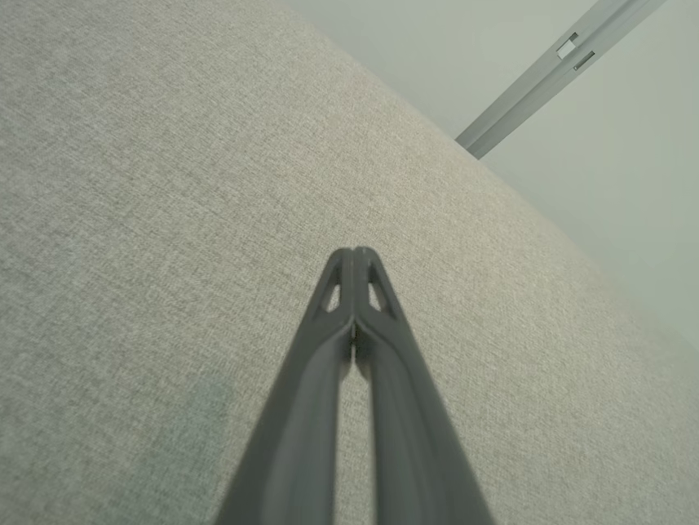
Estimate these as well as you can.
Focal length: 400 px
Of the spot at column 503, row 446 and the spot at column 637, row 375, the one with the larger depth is the spot at column 637, row 375.
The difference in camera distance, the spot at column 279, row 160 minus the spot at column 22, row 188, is 81 mm.
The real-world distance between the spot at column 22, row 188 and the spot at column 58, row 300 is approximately 45 mm.
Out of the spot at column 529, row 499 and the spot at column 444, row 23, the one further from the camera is the spot at column 444, row 23.
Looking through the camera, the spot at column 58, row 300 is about 127 mm away.
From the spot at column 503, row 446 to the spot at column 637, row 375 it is 216 mm.
